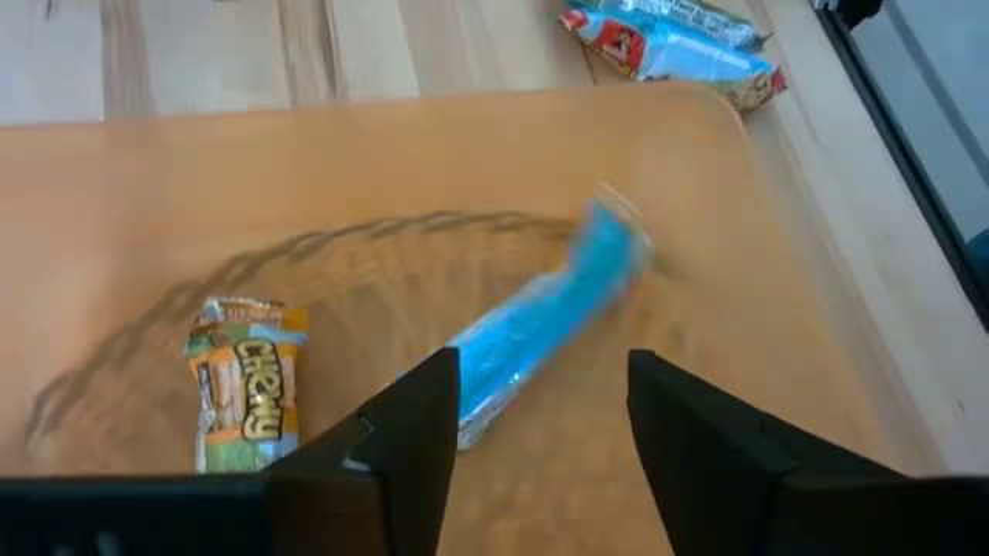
After rotating the picture a whole turn, is the tan wrapped bar at (240, 379) on the right or left of the light blue granola bar at (544, 328)? Format: JSON
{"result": "left"}

From the camera's view, which side of the light blue granola bar at (544, 328) should you push, right or left, to slide it toward the tan wrapped bar at (240, 379)? Format: JSON
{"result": "right"}

